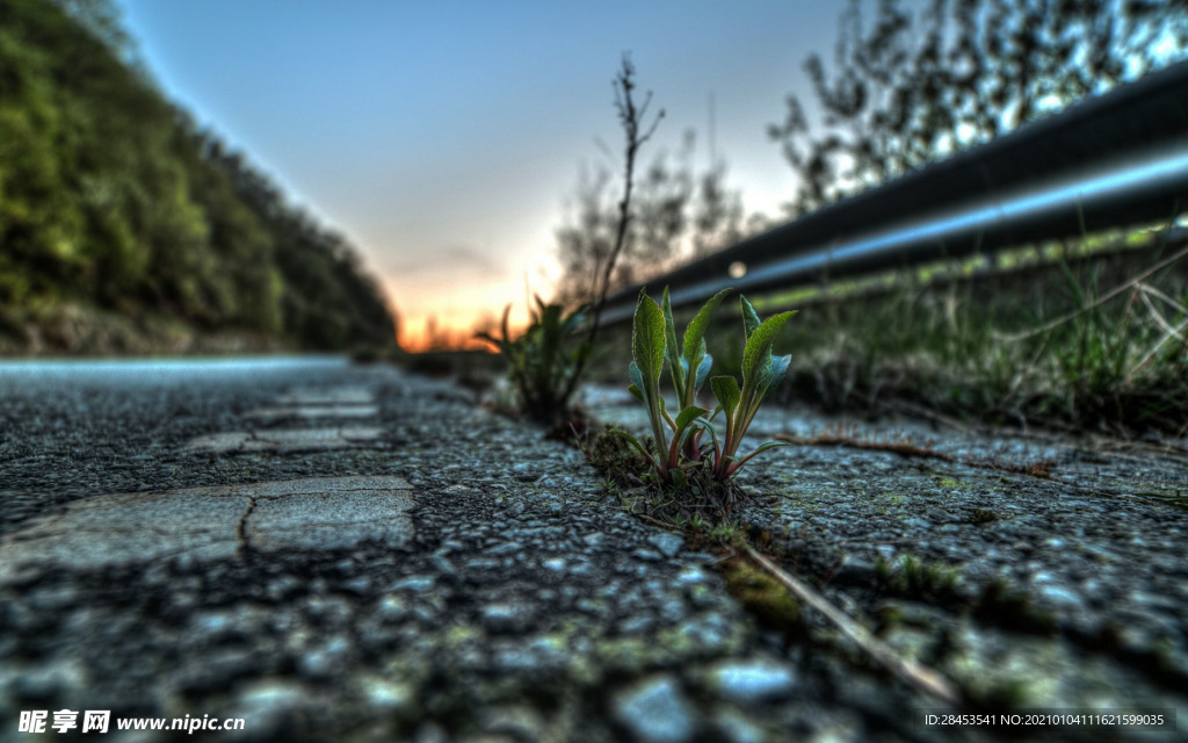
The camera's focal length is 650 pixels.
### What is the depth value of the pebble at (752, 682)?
0.127 m.

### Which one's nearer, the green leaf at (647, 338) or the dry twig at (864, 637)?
The dry twig.

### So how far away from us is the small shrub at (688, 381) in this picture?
0.240 m.

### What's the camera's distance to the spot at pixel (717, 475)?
0.229 m.

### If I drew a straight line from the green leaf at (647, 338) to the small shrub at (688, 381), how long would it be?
0.025 m.

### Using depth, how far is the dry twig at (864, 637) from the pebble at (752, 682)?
0.030 m.

